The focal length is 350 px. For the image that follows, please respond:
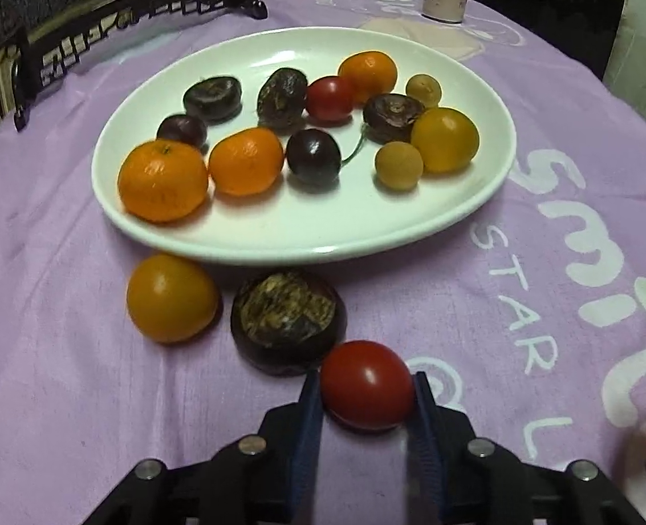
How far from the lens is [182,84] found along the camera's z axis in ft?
0.769

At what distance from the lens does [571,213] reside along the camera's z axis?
0.174 meters

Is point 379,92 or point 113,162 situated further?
point 379,92

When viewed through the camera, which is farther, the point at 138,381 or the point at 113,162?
the point at 113,162

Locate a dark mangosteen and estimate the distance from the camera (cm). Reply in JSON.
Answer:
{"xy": [287, 319], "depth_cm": 11.6}

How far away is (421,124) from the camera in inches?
6.54

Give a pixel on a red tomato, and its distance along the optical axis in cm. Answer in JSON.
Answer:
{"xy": [369, 398], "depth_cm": 9.8}

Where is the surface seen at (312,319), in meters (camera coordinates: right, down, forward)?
(-0.004, 0.019, 0.119)

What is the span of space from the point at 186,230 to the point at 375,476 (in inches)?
5.24

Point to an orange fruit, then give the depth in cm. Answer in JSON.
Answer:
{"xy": [170, 297], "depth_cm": 11.8}

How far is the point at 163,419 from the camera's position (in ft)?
0.384

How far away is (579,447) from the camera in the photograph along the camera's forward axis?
100 mm

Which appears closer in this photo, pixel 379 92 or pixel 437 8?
pixel 379 92

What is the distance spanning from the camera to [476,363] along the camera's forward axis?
127 mm

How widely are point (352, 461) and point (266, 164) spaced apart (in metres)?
0.130

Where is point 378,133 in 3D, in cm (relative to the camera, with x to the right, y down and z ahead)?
(3.1, -7.6, 19.3)

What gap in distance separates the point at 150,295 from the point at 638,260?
258mm

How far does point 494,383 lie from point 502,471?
0.068m

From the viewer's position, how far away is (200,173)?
15.2cm

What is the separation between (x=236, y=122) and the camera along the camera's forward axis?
0.721 feet

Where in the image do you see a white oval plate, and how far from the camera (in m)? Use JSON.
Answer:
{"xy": [309, 248], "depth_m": 0.120}
